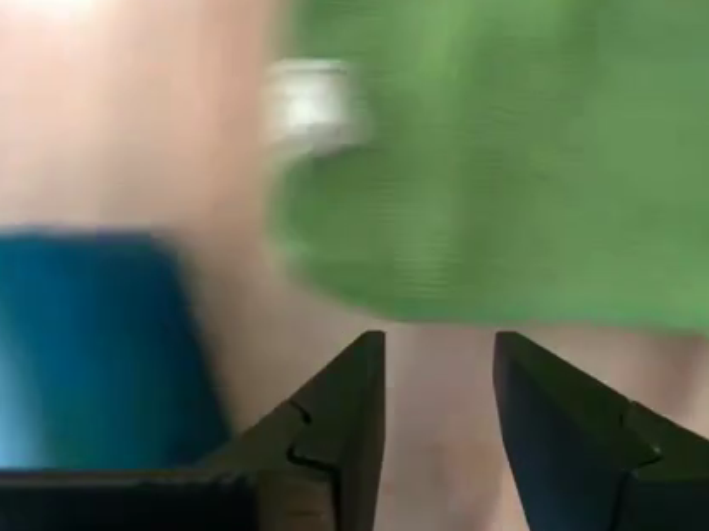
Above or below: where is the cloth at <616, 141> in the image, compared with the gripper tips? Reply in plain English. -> The cloth at <616, 141> appears above the gripper tips in the image.
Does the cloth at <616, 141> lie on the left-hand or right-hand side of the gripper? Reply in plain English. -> Measured against the claw, the cloth at <616, 141> lies right.
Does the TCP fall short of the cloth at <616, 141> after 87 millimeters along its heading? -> Nope
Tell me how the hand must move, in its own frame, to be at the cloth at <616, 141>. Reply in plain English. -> Using the gripper's own axes, the move from the fingertips to the cloth at <616, 141> is 47 millimeters to the right, 37 millimeters up and 50 millimeters forward.
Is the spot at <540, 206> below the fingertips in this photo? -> Nope.
